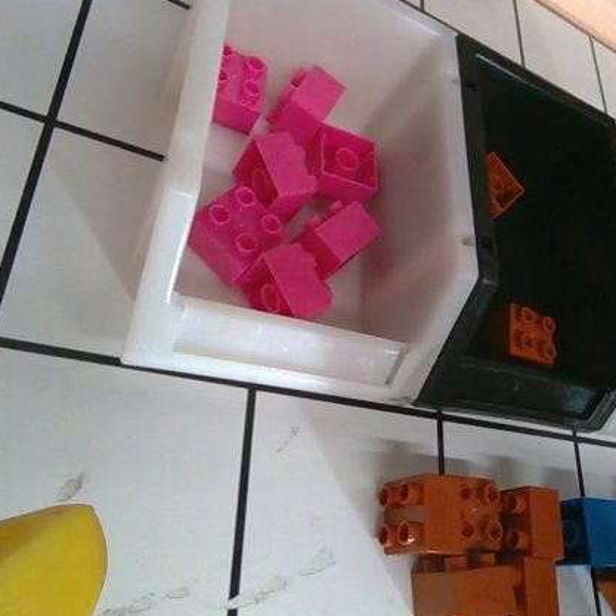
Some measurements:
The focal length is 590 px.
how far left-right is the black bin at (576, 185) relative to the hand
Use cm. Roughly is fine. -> right by 11
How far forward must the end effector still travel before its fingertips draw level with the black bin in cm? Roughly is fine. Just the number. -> 28
